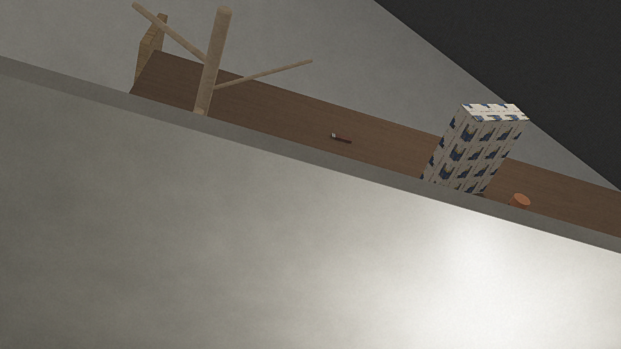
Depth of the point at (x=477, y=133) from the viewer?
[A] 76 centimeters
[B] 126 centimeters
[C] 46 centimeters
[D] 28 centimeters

B

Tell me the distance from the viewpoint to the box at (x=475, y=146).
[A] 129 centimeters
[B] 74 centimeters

A

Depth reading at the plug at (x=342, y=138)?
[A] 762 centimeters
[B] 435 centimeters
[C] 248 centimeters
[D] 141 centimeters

D

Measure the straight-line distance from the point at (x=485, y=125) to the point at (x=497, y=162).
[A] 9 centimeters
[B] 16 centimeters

B

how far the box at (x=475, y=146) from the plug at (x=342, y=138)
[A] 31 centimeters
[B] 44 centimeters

A

